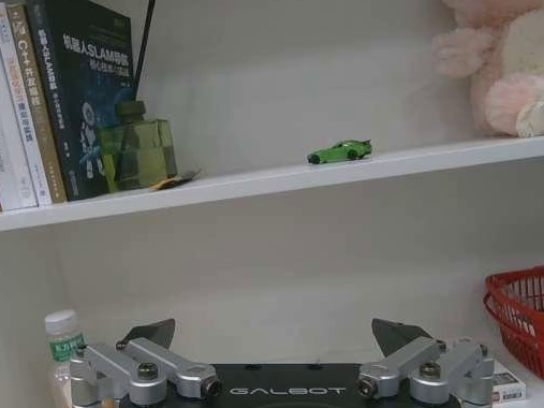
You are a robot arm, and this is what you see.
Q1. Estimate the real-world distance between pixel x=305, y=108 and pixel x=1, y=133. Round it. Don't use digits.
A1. forty-three centimetres

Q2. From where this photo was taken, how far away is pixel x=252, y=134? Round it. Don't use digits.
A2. sixty-nine centimetres

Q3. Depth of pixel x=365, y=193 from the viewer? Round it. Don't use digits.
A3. seventy centimetres

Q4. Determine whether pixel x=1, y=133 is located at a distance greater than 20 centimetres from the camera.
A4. yes

